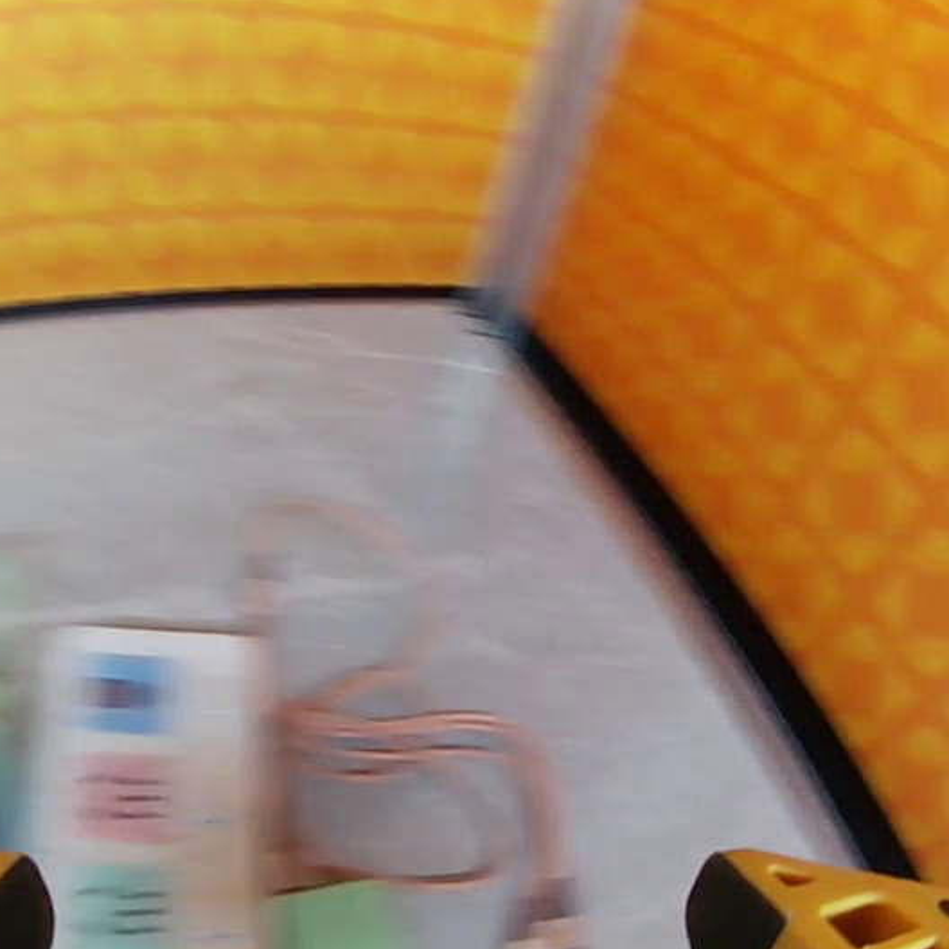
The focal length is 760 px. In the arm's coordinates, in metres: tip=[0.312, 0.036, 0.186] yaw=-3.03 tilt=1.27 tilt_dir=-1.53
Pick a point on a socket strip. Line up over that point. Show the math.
Socket strip: pixel (139, 782)
Going straight down, the gripper lands: below the picture
Gap right in the picture ~ -0.053 m
Gap up in the picture ~ 0.073 m
Picture right, in the arm's axes = (cos(yaw), sin(yaw)) = (cos(-3.03), sin(-3.03)) = (-0.994, -0.111)
Picture up, in the arm's axes = (-sin(yaw), cos(yaw)) = (0.111, -0.994)
Move = gap right * picture right + gap up * picture up = -0.053 * (-0.994, -0.111) + 0.073 * (0.111, -0.994) = (0.061, -0.067) m
Target = tip + move = (0.312, 0.036) + (0.061, -0.067) = (0.373, -0.031) m
Distance to move = sqrt(0.061**2 + (-0.067)**2) = 0.091 m
Lined up before the move (within 0.02 m)? 0.091 >= 0.02, so no
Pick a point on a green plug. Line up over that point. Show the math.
Green plug: pixel (345, 944)
Going straight down, the gripper lands: below the picture
Gap right in the picture ~ 0.017 m
Gap up in the picture ~ 0.019 m
Picture right, in the arm's axes = (cos(yaw), sin(yaw)) = (cos(-3.03), sin(-3.03)) = (-0.994, -0.111)
Picture up, in the arm's axes = (-sin(yaw), cos(yaw)) = (0.111, -0.994)
Move = gap right * picture right + gap up * picture up = 0.017 * (-0.994, -0.111) + 0.019 * (0.111, -0.994) = (-0.015, -0.021) m
Target = tip + move = (0.312, 0.036) + (-0.015, -0.021) = (0.297, 0.015) m
Distance to move = sqrt((-0.015)**2 + (-0.021)**2) = 0.026 m
Lined up before the move (within 0.02 m)? 0.026 >= 0.02, so no
